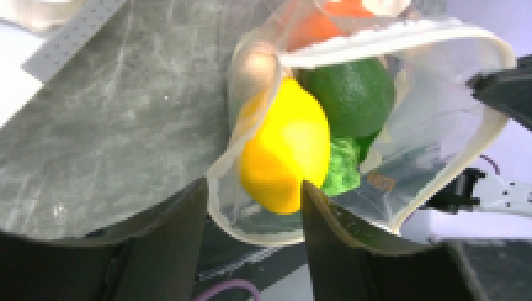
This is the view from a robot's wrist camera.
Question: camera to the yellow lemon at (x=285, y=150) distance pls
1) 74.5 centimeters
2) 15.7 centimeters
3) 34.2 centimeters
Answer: 2) 15.7 centimeters

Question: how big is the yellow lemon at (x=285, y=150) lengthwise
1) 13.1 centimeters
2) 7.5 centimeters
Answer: 2) 7.5 centimeters

